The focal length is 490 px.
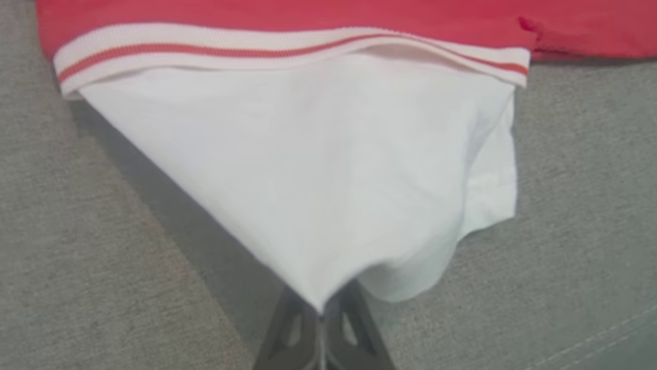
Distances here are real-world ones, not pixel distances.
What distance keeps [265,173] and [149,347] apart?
2.35 inches

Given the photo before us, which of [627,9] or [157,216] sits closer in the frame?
[157,216]

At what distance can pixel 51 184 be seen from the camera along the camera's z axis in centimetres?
14.1

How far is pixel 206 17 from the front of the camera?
0.16 meters

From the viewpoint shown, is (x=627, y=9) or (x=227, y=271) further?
(x=627, y=9)

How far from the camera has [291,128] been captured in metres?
0.14

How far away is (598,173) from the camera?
0.20 meters

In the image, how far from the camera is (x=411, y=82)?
0.16m

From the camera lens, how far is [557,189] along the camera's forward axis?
18.9 cm

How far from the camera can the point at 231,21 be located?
16.6 centimetres

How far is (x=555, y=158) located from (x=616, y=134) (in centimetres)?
3.7

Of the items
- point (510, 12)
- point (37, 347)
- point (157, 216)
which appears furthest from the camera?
point (510, 12)

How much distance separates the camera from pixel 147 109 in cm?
14.0

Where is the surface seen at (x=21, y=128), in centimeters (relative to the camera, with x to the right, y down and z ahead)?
(-9.1, -1.7, 14.5)

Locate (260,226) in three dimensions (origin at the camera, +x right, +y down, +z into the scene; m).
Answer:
(-0.016, 0.009, 0.111)

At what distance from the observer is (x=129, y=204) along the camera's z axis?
0.14 metres

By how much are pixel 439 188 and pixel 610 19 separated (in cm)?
15.0

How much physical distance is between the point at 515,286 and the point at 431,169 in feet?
0.23

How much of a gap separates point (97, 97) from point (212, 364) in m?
0.08

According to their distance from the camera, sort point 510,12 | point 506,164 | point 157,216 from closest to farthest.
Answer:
1. point 157,216
2. point 506,164
3. point 510,12

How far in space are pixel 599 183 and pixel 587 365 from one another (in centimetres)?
7.2

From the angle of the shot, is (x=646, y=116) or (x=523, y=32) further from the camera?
(x=646, y=116)

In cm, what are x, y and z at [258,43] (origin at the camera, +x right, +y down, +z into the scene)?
(-2.2, -4.5, 16.1)
